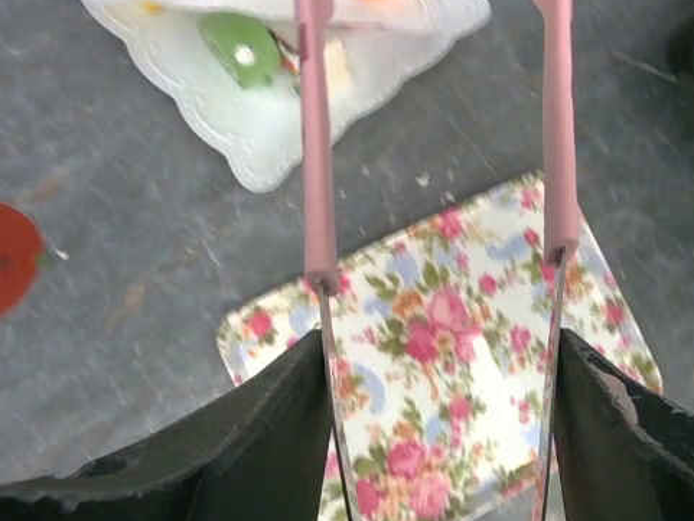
The surface at 595,325 is at a depth of 48.5 cm.
Measured point to point, the surface at 520,124 and the surface at 587,224 are 10.1 cm apart.
The depth at the surface at 423,315 is 47.9 cm.
The estimated depth of the surface at 520,124 from the camera is 50.6 cm.
Seen from the camera, the surface at 78,448 lies at a depth of 46.2 cm.
From the lens, the surface at 678,313 is about 49.2 cm away.
The surface at 632,165 is at a depth of 50.6 cm.
